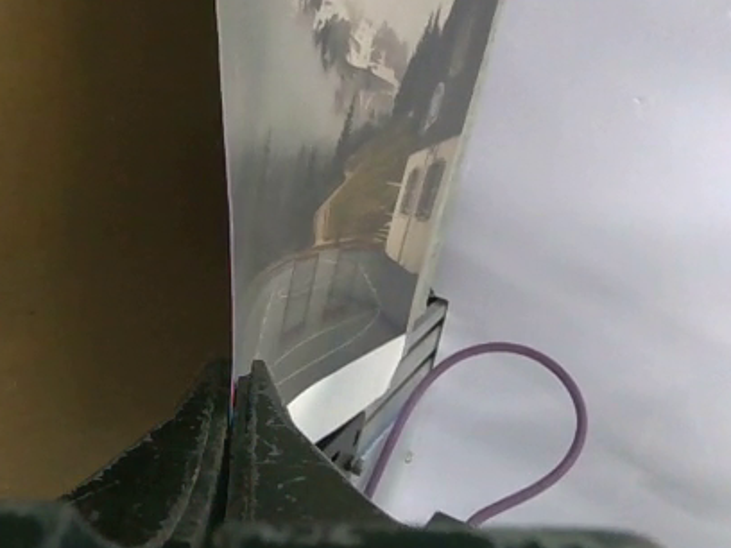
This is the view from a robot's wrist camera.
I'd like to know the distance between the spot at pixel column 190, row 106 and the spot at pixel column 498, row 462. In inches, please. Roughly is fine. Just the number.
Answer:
20
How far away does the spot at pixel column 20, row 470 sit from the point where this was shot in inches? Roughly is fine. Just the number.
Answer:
7
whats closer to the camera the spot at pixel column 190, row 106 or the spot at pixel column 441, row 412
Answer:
spot at pixel column 190, row 106
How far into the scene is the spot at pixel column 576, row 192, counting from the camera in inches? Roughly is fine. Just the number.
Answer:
23
